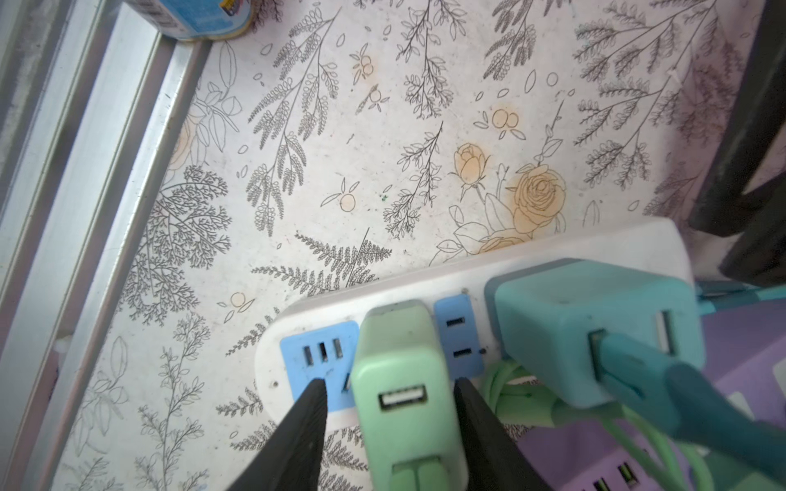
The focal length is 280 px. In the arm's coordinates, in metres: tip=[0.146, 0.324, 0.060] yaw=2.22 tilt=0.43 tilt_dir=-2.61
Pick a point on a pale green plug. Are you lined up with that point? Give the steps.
Pale green plug: at (404, 383)
Spot straight below the gripper: (385, 396)
Offset right in the picture ≈ 0.004 m
Offset up in the picture ≈ 0.017 m
Picture right, in the arm's axes = (cos(yaw), sin(yaw)) = (cos(2.22), sin(2.22)) = (-0.605, 0.797)
Picture up, in the arm's axes = (-sin(yaw), cos(yaw)) = (-0.797, -0.605)
Move = offset right · picture right + offset up · picture up = 0.004 · (-0.605, 0.797) + 0.017 · (-0.797, -0.605) = (-0.016, -0.007) m
New position = tip + move = (0.146, 0.324) + (-0.016, -0.007) = (0.130, 0.317) m
Length of the move = √((-0.016)² + (-0.007)²) = 0.017 m
Lined up (within 0.02 m)? 0.017 < 0.02, so yes
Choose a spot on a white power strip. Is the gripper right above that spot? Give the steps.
White power strip: at (468, 272)
Spot straight below the gripper: (385, 396)
Offset right in the picture ≈ 0.036 m
Offset up in the picture ≈ 0.037 m
Picture right, in the arm's axes = (cos(yaw), sin(yaw)) = (cos(2.22), sin(2.22)) = (-0.605, 0.797)
Picture up, in the arm's axes = (-sin(yaw), cos(yaw)) = (-0.797, -0.605)
Move = offset right · picture right + offset up · picture up = 0.036 · (-0.605, 0.797) + 0.037 · (-0.797, -0.605) = (-0.051, 0.006) m
New position = tip + move = (0.146, 0.324) + (-0.051, 0.006) = (0.095, 0.330) m
Length of the move = √((-0.051)² + 0.006²) = 0.051 m
Lined up (within 0.02 m)? 0.051 ≥ 0.02, so no
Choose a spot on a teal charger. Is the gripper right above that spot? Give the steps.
Teal charger: at (587, 331)
Spot straight below the gripper: (385, 396)
Offset right in the picture ≈ 0.048 m
Offset up in the picture ≈ 0.030 m
Picture right, in the arm's axes = (cos(yaw), sin(yaw)) = (cos(2.22), sin(2.22)) = (-0.605, 0.797)
Picture up, in the arm's axes = (-sin(yaw), cos(yaw)) = (-0.797, -0.605)
Move = offset right · picture right + offset up · picture up = 0.048 · (-0.605, 0.797) + 0.030 · (-0.797, -0.605) = (-0.053, 0.020) m
New position = tip + move = (0.146, 0.324) + (-0.053, 0.020) = (0.093, 0.344) m
Length of the move = √((-0.053)² + 0.020²) = 0.057 m
Lined up (within 0.02 m)? 0.057 ≥ 0.02, so no
